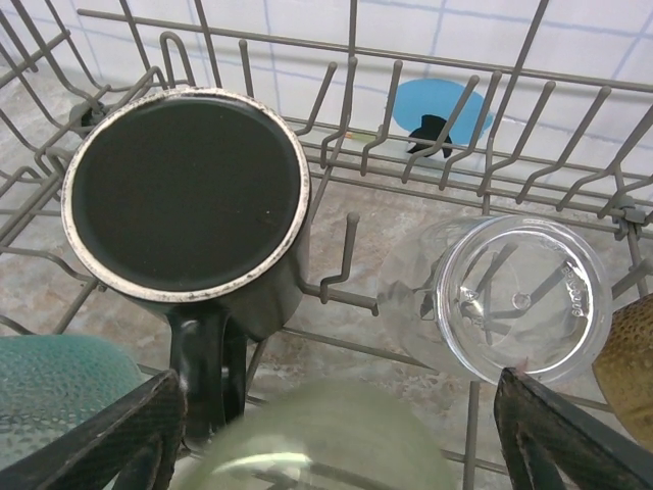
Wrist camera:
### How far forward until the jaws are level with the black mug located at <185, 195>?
55 mm

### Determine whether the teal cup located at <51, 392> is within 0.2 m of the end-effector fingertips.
yes

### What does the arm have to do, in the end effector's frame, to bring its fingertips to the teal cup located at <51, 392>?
left 97 mm; down 31 mm; forward 27 mm

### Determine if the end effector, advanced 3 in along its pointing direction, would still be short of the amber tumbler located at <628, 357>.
no

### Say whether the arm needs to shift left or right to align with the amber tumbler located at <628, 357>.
right

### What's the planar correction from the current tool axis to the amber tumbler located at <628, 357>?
right 114 mm; down 34 mm

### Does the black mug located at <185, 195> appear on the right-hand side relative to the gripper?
no

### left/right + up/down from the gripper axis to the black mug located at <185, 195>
left 51 mm; up 30 mm

